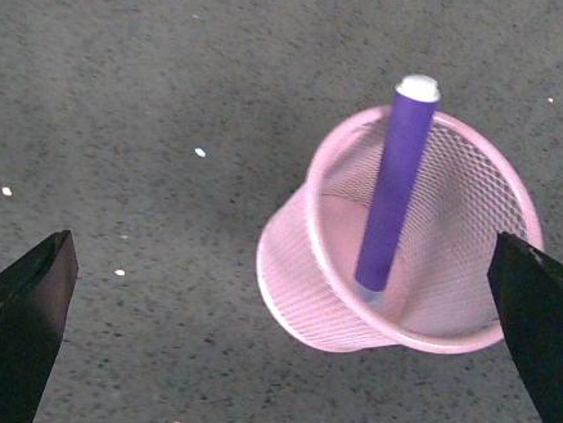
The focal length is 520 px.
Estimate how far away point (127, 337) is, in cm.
23.0
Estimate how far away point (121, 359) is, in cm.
22.6
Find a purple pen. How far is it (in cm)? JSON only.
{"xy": [418, 93], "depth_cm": 17.2}
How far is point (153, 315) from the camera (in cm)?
23.6
